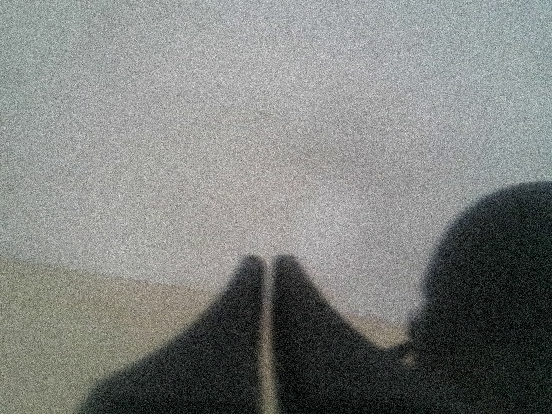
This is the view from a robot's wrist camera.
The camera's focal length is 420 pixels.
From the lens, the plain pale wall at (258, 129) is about 61.5 centimetres away.
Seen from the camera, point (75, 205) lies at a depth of 63.4 centimetres.
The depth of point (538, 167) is 67.7 centimetres.
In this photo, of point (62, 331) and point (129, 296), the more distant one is point (129, 296).
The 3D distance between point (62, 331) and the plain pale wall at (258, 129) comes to 37.2 centimetres.
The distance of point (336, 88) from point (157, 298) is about 41.7 centimetres.
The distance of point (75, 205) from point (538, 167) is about 71.5 centimetres.
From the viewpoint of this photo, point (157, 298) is 66.1 centimetres away.
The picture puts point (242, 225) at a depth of 67.1 centimetres.
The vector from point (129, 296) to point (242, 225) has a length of 20.1 centimetres.
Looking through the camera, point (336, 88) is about 60.2 centimetres away.
